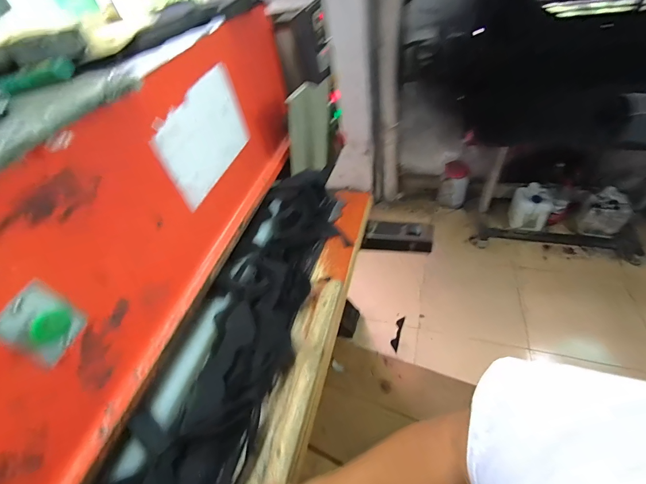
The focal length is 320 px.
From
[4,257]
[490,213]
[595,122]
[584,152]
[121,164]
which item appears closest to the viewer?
[4,257]

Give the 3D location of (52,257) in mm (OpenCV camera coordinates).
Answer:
(-319, 18, 377)

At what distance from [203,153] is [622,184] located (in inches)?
85.19

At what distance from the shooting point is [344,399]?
4.394 feet

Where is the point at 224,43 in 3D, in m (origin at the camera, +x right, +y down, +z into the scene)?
(-0.202, -0.406, 0.655)

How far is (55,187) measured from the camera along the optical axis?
0.367 m

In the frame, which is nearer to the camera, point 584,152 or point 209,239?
point 209,239

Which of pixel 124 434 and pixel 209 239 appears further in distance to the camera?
pixel 209 239

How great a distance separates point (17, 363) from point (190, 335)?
0.849ft

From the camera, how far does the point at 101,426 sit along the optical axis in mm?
448

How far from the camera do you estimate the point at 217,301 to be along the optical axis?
0.640 m

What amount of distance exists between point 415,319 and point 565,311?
731mm

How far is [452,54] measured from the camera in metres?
1.718

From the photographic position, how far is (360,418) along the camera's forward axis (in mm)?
1305

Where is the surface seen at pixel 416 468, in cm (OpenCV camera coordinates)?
(10.3, 25.0, 35.4)

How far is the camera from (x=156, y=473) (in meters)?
0.444

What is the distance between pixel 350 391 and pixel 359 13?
170.6 cm

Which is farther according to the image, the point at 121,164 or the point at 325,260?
the point at 325,260

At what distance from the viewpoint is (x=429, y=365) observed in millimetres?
1565

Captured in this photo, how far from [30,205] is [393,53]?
1.738m

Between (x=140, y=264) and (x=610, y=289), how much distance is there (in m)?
2.071

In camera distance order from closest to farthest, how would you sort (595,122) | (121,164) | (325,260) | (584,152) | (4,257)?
1. (4,257)
2. (121,164)
3. (325,260)
4. (595,122)
5. (584,152)

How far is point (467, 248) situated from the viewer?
1.914 meters
